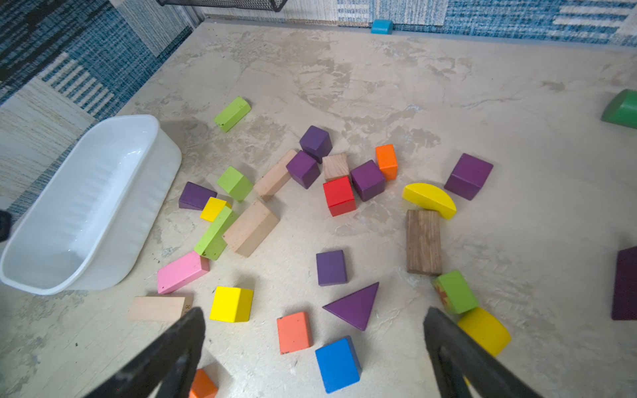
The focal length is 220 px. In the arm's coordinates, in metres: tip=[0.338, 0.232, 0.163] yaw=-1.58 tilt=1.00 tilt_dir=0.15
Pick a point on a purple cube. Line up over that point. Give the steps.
Purple cube: at (330, 268)
Spot straight below the gripper: (351, 330)
Error right in the picture ~ -0.015 m
Error up in the picture ~ 0.053 m
Picture right, in the arm's axes = (cos(yaw), sin(yaw)) = (cos(-1.58), sin(-1.58)) = (-0.009, -1.000)
Picture up, in the arm's axes = (-sin(yaw), cos(yaw)) = (1.000, -0.009)
Move = error right * picture right + error up * picture up = -0.015 * (-0.009, -1.000) + 0.053 * (1.000, -0.009) = (0.053, 0.015) m
New position = tip + move = (0.338, 0.232) + (0.053, 0.015) = (0.391, 0.247) m
Length of the move = sqrt(0.053**2 + 0.015**2) = 0.055 m
Lined up before the move (within 0.02 m)? 0.055 >= 0.02, so no
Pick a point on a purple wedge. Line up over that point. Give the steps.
Purple wedge: at (355, 305)
Spot straight below the gripper: (351, 330)
Error right in the picture ~ 0.008 m
Error up in the picture ~ 0.019 m
Picture right, in the arm's axes = (cos(yaw), sin(yaw)) = (cos(-1.58), sin(-1.58)) = (-0.009, -1.000)
Picture up, in the arm's axes = (-sin(yaw), cos(yaw)) = (1.000, -0.009)
Move = error right * picture right + error up * picture up = 0.008 * (-0.009, -1.000) + 0.019 * (1.000, -0.009) = (0.019, -0.008) m
New position = tip + move = (0.338, 0.232) + (0.019, -0.008) = (0.357, 0.224) m
Length of the move = sqrt(0.019**2 + (-0.008)**2) = 0.021 m
Lined up before the move (within 0.02 m)? 0.021 >= 0.02, so no
